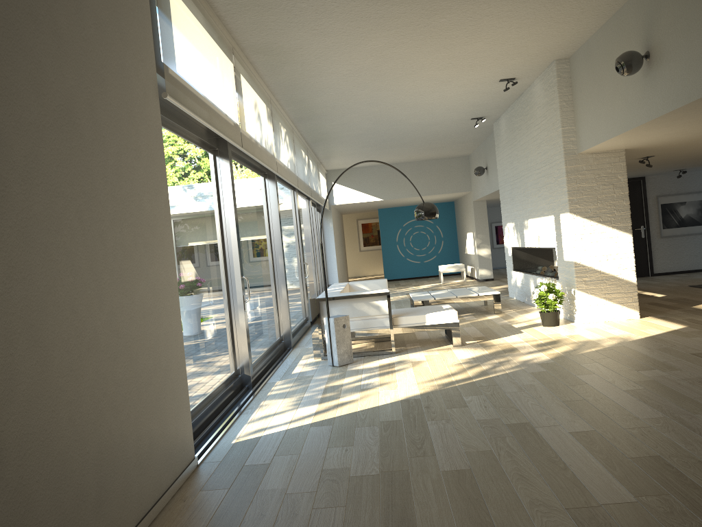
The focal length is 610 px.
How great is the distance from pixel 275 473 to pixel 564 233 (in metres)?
5.21

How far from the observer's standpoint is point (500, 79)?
7.63 metres

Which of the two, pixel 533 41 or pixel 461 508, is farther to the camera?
pixel 533 41

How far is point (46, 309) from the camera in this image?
205 cm

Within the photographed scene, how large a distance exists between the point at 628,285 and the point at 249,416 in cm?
478

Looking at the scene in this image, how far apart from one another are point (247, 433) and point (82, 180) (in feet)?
7.10

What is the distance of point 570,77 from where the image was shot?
697 centimetres

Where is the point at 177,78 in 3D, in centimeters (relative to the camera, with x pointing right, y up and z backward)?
(-105, 107, -367)

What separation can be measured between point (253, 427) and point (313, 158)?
8528 millimetres

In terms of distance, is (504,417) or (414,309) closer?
(504,417)

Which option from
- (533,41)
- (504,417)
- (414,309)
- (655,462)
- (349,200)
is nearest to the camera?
(655,462)

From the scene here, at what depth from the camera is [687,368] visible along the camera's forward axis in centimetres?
453

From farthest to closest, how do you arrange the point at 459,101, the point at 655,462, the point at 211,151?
the point at 459,101
the point at 211,151
the point at 655,462

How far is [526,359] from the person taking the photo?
539 centimetres

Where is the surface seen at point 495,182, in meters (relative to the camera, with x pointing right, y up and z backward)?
(2.80, 1.42, -11.74)

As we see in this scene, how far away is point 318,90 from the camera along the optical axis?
24.1ft

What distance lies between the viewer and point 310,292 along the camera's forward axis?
32.8ft

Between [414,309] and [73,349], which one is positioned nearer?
[73,349]

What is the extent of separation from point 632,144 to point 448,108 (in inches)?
122

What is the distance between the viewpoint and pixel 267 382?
5465 mm

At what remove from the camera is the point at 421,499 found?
2688 millimetres

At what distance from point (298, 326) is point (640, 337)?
4187 mm

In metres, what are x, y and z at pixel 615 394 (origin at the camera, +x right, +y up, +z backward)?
(1.76, -0.92, -4.03)
